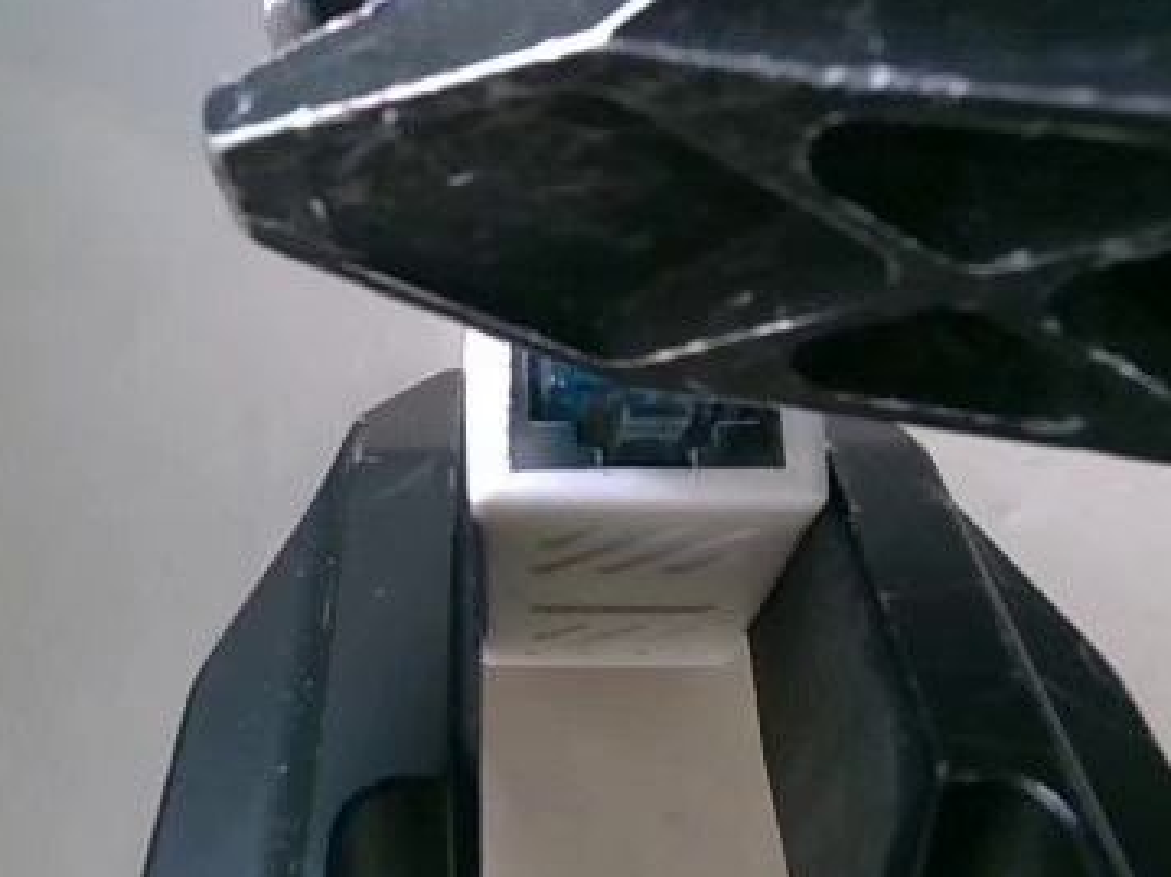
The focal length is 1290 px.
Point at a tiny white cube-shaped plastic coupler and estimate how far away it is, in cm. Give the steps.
Position in the image: (640, 568)
Edge pixels: (471, 498), (820, 506)
Size in pixels = √((820 - 471)² + (506 - 498)²) = 349 px
Real size ≈ 2.1 cm
Distance from the camera = focal length × real size / size in pixels = 1290 × 2.1 / 349 = 7.8 cm
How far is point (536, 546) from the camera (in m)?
0.080
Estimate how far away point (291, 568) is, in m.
0.071
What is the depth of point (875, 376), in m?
0.060
